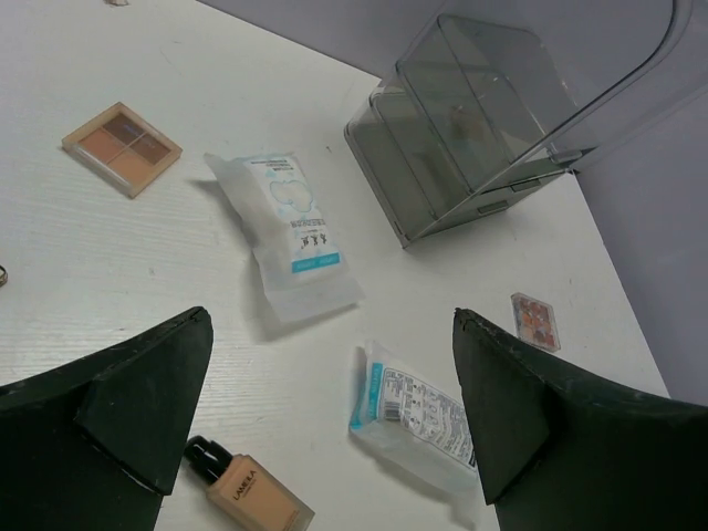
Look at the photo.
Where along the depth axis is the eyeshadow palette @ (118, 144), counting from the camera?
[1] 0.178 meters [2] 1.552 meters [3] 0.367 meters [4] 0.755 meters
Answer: 3
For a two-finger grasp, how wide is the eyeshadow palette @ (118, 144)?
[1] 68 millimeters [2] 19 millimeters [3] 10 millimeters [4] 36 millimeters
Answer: 1
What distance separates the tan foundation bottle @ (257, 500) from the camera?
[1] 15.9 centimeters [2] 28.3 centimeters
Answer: 2
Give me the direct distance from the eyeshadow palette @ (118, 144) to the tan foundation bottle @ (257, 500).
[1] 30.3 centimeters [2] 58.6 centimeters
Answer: 1
